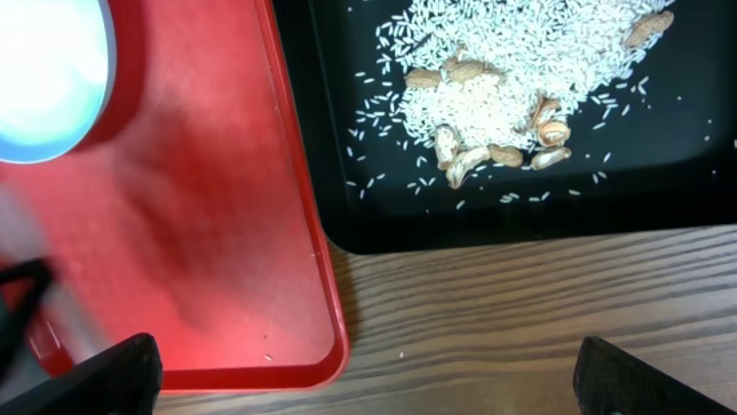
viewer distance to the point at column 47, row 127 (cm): 31.9
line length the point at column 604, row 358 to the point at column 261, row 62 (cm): 25.6
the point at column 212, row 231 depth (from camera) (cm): 33.0
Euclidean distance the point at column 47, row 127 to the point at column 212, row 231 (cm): 14.5
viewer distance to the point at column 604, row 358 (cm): 8.5
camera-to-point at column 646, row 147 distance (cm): 25.8
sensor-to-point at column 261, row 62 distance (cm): 27.7
